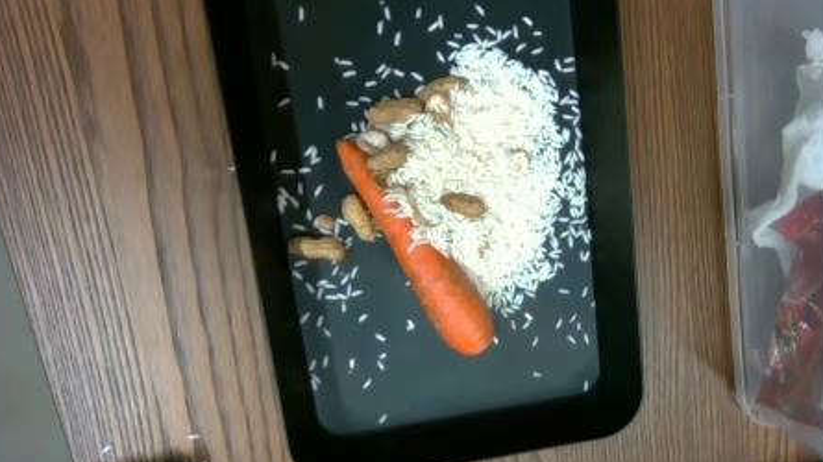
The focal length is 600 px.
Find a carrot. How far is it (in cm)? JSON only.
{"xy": [444, 287], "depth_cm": 30.9}
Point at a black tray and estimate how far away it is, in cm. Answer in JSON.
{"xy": [418, 407], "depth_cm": 34.5}
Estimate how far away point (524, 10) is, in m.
0.315
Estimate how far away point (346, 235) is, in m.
0.320
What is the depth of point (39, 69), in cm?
28.6
